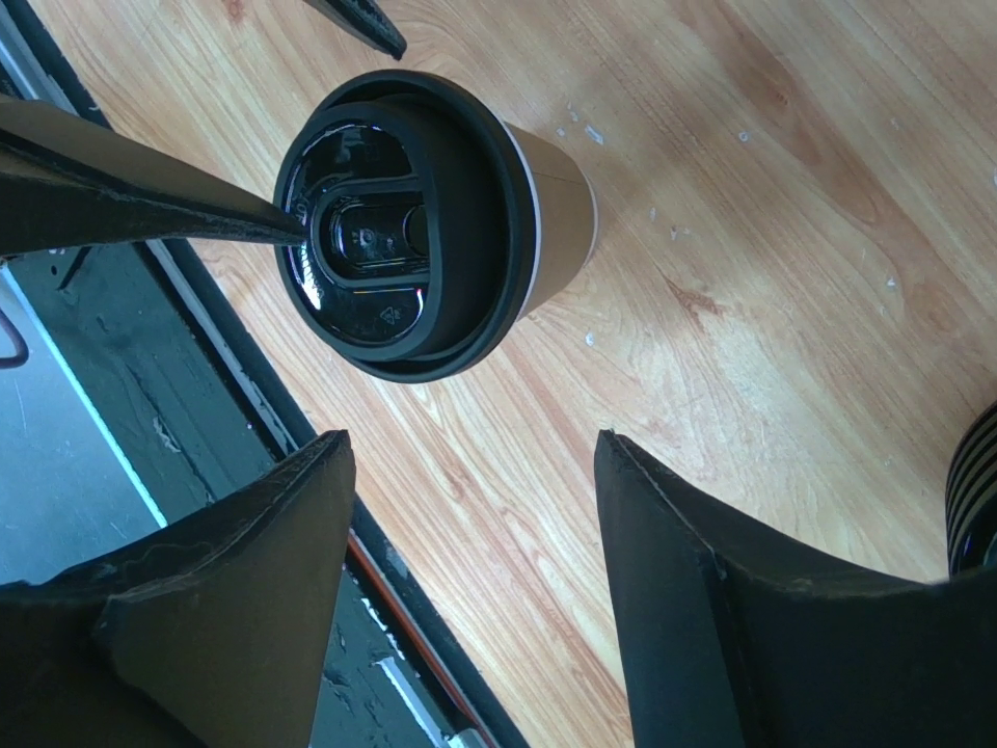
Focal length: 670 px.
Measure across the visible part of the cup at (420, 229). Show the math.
True size ≈ 7.8 cm
Edges: (339, 352), (497, 116)
Apparent size = √((497 − 339)² + (352 − 116)²) = 284 px
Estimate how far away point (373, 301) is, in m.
0.188
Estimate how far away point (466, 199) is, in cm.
17.0
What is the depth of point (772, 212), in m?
0.232
